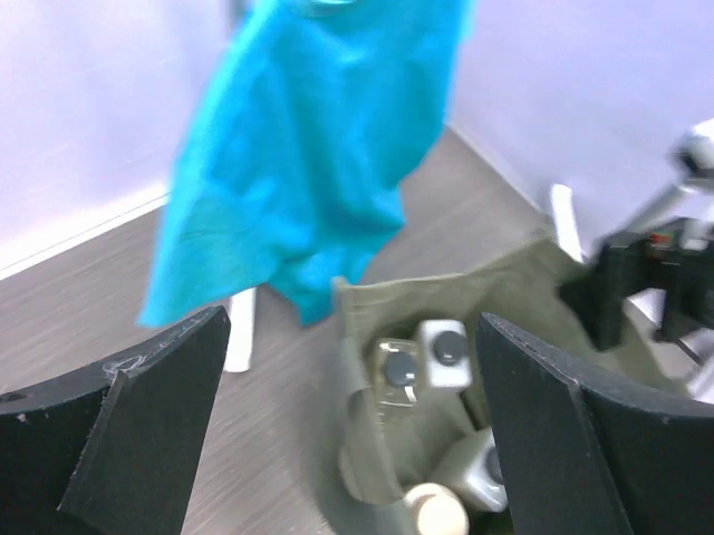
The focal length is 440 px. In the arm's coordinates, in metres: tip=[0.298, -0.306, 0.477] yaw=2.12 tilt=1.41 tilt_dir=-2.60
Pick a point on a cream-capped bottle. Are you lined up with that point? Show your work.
Cream-capped bottle: at (435, 512)
Spot straight below the gripper: (317, 465)
Offset right in the image ~ 0.109 m
Offset up in the image ~ -0.054 m
Image right, in the arm's axes = (cos(yaw), sin(yaw)) = (cos(2.12), sin(2.12)) = (-0.522, 0.853)
Image up, in the arm's axes = (-sin(yaw), cos(yaw)) = (-0.853, -0.522)
Move = offset right * image right + offset up * image up = 0.109 * (-0.522, 0.853) + (-0.054) * (-0.853, -0.522) = (-0.011, 0.121) m
New position = tip + move = (0.298, -0.306) + (-0.011, 0.121) = (0.287, -0.185) m
Length of the move = sqrt((-0.011)**2 + 0.121**2) = 0.121 m
Lined up (within 0.02 m)? 0.121 >= 0.02, so no
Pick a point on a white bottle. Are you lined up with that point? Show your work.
White bottle: at (445, 351)
Spot straight below the gripper: (317, 465)
Offset right in the image ~ 0.123 m
Offset up in the image ~ 0.094 m
Image right, in the arm's axes = (cos(yaw), sin(yaw)) = (cos(2.12), sin(2.12)) = (-0.522, 0.853)
Image up, in the arm's axes = (-sin(yaw), cos(yaw)) = (-0.853, -0.522)
Move = offset right * image right + offset up * image up = 0.123 * (-0.522, 0.853) + 0.094 * (-0.853, -0.522) = (-0.144, 0.056) m
New position = tip + move = (0.298, -0.306) + (-0.144, 0.056) = (0.154, -0.250) m
Length of the move = sqrt((-0.144)**2 + 0.056**2) = 0.155 m
Lined up (within 0.02 m)? 0.155 >= 0.02, so no
